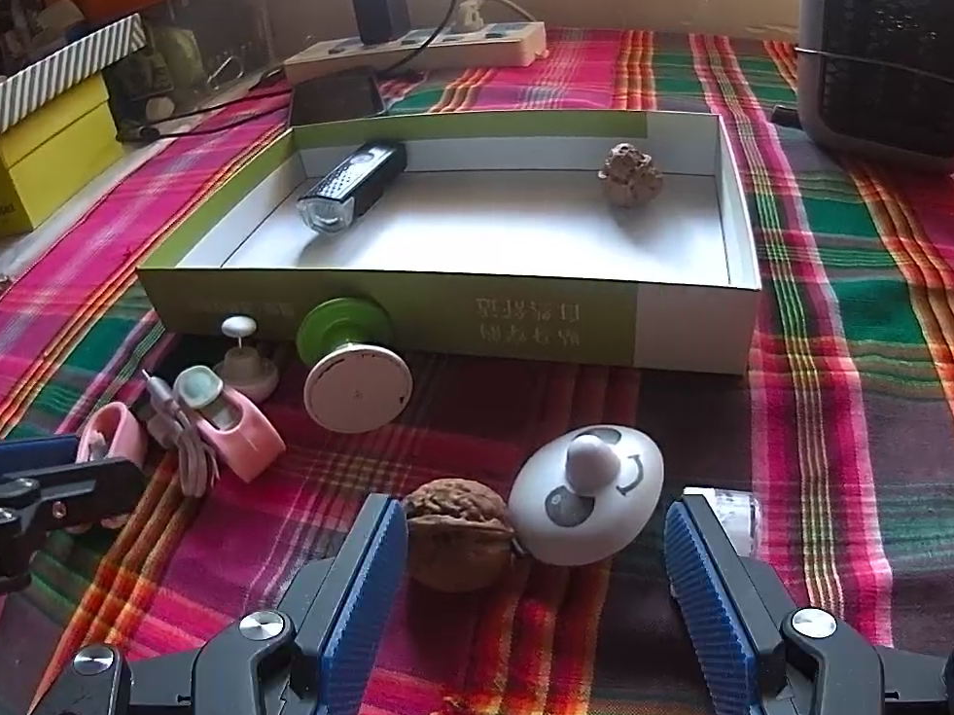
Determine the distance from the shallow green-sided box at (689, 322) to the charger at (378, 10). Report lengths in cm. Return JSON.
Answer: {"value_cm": 47.3}
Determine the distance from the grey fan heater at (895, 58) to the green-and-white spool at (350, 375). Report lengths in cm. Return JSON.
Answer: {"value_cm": 31.2}
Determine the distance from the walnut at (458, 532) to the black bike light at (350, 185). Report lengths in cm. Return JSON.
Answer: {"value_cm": 19.7}
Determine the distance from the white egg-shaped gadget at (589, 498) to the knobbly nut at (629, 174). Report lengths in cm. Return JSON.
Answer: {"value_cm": 16.2}
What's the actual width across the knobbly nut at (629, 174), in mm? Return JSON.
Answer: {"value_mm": 27}
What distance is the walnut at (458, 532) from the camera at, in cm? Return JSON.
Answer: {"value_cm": 13.4}
